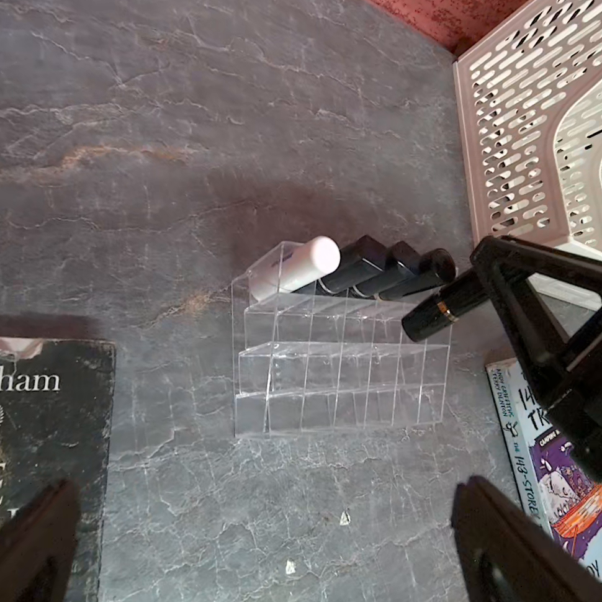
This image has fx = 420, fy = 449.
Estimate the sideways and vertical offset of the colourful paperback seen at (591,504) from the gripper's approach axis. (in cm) 28.7 centimetres right; 25.7 centimetres down
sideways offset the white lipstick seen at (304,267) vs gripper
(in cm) 1.9 centimetres right
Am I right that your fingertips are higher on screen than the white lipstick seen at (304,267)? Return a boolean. false
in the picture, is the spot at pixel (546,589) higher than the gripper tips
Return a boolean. false
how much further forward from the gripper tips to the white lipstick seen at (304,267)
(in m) about 0.124 metres
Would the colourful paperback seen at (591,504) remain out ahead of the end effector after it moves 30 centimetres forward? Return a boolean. false
